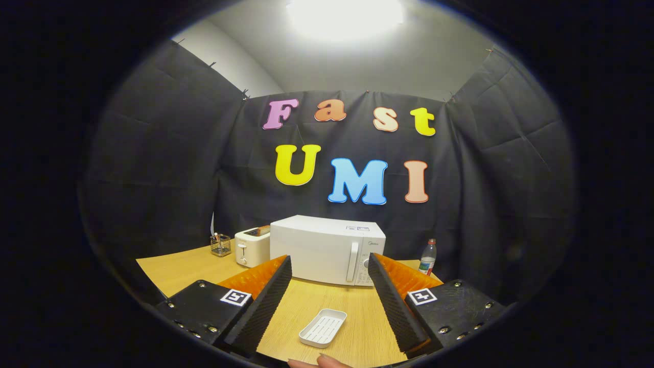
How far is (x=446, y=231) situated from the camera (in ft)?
2.746

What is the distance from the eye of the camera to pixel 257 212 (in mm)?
1002

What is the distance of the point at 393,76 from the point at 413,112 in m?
1.519

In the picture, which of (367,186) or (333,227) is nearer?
(333,227)

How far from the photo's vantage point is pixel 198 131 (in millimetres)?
785

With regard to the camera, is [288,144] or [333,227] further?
[288,144]

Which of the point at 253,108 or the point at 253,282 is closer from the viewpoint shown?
the point at 253,282

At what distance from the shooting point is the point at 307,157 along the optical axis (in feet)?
3.416

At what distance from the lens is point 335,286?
0.483m

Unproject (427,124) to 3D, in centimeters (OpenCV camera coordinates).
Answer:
(71.4, -56.2, 101.0)

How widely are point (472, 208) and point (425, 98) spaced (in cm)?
107.5

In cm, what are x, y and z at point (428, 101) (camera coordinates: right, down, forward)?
(81.7, -85.9, 104.4)

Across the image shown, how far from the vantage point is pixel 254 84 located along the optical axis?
5.524 feet

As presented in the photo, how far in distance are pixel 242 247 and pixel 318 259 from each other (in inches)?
11.61

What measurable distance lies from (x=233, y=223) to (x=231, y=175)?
39.1cm

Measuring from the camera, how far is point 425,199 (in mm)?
921

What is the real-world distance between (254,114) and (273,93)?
60.94 inches

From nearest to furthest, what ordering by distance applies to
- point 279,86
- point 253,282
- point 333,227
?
point 253,282, point 333,227, point 279,86

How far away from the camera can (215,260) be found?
54.1cm

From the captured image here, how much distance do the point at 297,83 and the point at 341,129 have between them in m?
2.098

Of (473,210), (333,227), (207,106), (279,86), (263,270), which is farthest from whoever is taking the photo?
(279,86)

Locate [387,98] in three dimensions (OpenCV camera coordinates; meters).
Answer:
(0.437, -0.837, 1.091)

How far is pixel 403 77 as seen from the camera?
1.781m
